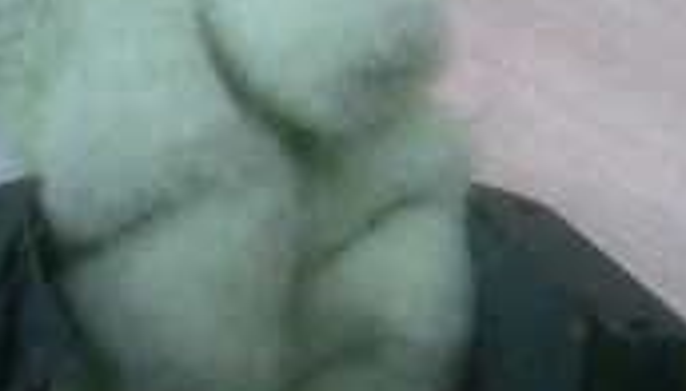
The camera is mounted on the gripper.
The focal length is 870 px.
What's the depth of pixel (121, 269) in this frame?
approx. 7.8 cm
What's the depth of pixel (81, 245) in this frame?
approx. 8.0 cm
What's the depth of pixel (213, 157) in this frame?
approx. 7.9 cm
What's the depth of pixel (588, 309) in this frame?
approx. 7.2 cm
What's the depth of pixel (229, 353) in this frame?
approx. 7.8 cm
